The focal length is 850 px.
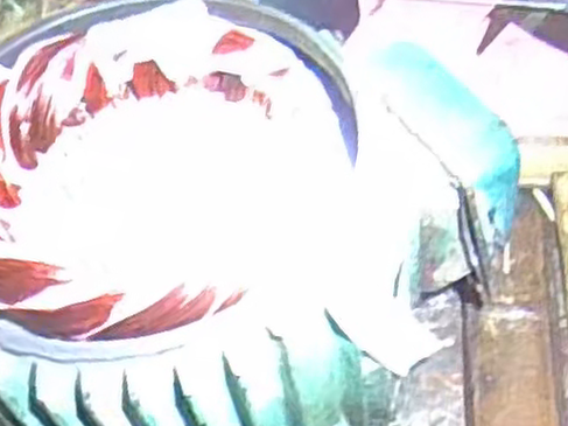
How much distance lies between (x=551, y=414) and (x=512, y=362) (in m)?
0.04

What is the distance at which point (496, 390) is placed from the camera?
466mm

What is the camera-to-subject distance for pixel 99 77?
346 millimetres

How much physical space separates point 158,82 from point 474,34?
0.37 m

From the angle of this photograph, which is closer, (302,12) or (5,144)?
(5,144)

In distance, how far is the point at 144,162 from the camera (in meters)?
0.37

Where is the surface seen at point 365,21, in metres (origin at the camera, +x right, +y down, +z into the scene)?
(0.065, -0.151, 0.670)

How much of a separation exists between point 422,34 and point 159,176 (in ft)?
1.16

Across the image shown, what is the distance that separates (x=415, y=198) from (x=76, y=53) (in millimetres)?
156

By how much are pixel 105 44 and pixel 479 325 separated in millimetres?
273

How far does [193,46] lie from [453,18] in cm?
37.1

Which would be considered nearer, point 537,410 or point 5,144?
point 5,144

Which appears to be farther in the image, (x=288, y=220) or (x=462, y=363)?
(x=462, y=363)

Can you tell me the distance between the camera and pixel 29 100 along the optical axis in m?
0.33

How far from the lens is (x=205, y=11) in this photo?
13.64 inches

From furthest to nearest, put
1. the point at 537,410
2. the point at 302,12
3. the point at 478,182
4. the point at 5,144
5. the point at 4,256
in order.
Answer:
1. the point at 302,12
2. the point at 537,410
3. the point at 478,182
4. the point at 5,144
5. the point at 4,256

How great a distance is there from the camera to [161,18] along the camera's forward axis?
0.34 metres

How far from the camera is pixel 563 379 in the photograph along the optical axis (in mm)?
472

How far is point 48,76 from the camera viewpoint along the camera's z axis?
337 millimetres

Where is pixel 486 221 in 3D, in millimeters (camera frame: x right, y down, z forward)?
(92, 4, 381)

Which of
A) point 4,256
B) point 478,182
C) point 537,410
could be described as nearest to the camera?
point 4,256

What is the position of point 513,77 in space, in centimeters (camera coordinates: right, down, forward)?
(17.1, -10.1, 62.7)

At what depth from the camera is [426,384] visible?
489 millimetres
